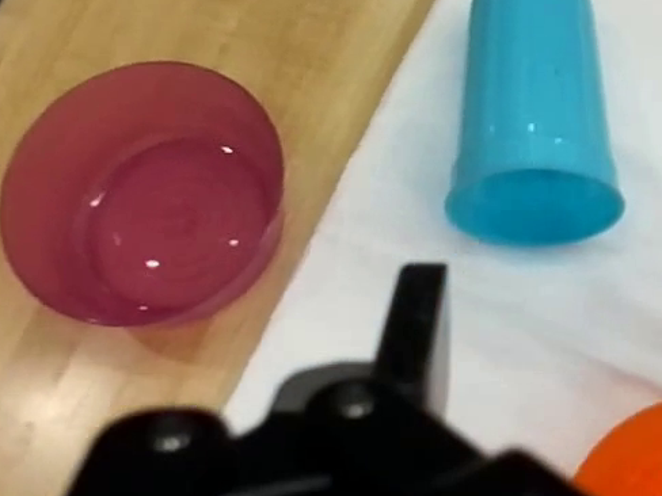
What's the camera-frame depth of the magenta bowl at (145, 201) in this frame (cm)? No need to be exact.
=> I'd say 51 cm.
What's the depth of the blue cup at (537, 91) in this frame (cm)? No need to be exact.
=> I'd say 41 cm.
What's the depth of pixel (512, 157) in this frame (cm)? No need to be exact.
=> I'd say 39 cm.
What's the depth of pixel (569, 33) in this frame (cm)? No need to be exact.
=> I'd say 42 cm.
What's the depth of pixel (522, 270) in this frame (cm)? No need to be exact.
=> I'd say 45 cm.
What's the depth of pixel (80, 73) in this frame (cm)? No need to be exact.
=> I'd say 55 cm.
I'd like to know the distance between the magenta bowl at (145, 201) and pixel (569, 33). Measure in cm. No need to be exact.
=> 22 cm or so.
